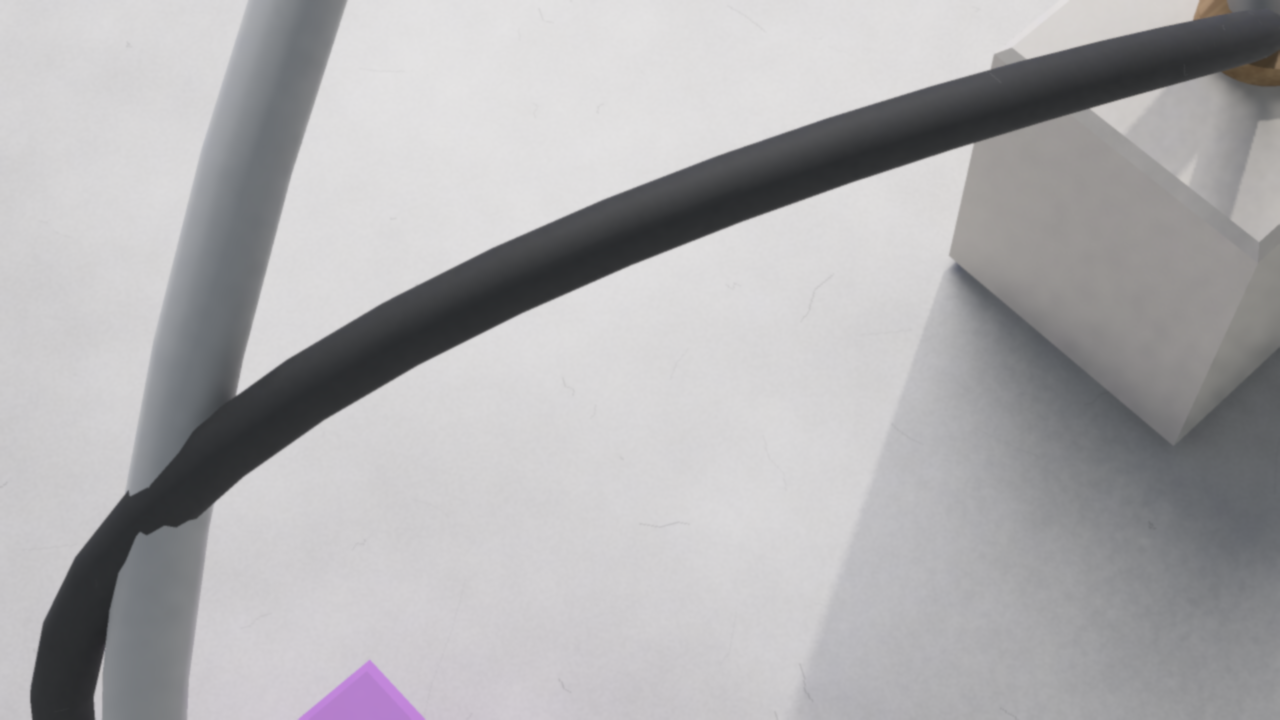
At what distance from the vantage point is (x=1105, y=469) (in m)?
0.415

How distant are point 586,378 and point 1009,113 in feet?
0.584

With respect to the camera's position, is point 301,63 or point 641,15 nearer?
point 301,63

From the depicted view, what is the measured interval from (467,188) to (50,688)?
19.8 cm

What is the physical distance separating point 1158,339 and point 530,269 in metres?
0.192

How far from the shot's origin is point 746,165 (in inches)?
9.51

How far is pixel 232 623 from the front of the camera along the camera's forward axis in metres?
0.401

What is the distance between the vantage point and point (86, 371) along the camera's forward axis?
16.80 inches

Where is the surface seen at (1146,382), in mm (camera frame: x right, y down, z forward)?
(95, 4, 408)

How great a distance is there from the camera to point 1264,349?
0.416 m

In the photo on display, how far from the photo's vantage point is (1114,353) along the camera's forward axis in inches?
16.17

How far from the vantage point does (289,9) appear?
23.4 cm

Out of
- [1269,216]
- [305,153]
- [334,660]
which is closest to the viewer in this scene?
[1269,216]

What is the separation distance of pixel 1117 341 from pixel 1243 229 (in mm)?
53

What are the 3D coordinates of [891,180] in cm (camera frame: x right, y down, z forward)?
(5.2, -3.7, 44.8)

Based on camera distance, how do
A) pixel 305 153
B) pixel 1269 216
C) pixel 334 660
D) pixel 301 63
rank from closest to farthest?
pixel 301 63, pixel 1269 216, pixel 334 660, pixel 305 153

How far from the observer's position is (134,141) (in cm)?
45.3

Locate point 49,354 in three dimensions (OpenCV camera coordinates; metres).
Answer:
(-0.116, -0.001, 0.429)

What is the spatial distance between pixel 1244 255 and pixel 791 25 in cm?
13.9

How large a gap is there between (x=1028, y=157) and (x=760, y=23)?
0.095m

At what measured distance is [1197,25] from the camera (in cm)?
29.7

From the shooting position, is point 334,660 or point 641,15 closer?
point 334,660

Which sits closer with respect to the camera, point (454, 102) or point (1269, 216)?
point (1269, 216)
